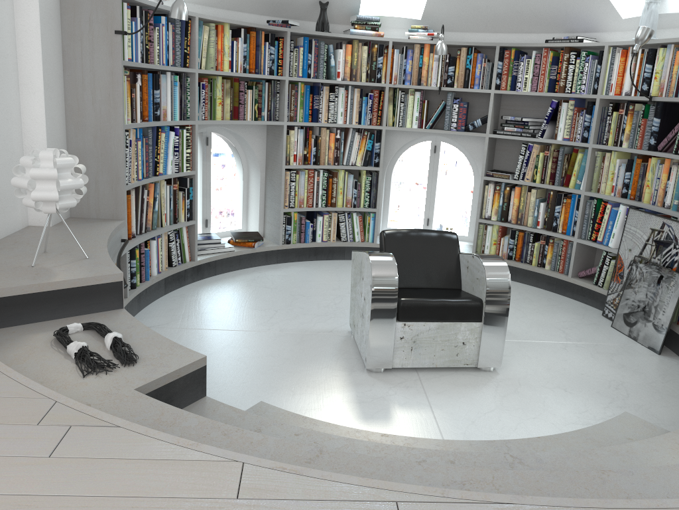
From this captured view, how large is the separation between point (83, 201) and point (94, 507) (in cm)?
282

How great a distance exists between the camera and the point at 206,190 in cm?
937

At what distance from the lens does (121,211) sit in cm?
369

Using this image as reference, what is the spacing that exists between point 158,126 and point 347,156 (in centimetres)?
184

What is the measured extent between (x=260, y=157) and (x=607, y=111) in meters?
2.96

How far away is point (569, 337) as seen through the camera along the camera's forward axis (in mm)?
4100

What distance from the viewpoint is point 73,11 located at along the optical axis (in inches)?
134

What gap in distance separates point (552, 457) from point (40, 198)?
235 centimetres

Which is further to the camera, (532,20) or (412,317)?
(532,20)

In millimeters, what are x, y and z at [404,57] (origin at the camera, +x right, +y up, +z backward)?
(582, 1618, -5294)

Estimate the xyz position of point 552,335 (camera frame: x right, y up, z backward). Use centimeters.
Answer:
(148, -69, -410)

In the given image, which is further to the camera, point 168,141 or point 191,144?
point 191,144

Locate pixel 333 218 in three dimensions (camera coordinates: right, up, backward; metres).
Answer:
(-0.06, 0.17, -5.56)

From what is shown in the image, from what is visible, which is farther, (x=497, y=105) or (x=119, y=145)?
(x=497, y=105)

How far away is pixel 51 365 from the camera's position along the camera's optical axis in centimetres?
215

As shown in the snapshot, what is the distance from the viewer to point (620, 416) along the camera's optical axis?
8.95 ft

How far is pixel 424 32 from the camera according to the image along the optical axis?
5.24 metres

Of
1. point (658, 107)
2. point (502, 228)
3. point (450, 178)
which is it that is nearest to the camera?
point (658, 107)

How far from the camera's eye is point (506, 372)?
3.50 metres

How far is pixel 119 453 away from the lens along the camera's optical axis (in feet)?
4.54

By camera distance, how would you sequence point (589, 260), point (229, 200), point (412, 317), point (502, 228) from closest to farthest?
point (412, 317) < point (589, 260) < point (502, 228) < point (229, 200)

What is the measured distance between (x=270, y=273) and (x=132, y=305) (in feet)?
4.59

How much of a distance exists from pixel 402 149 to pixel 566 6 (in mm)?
1936
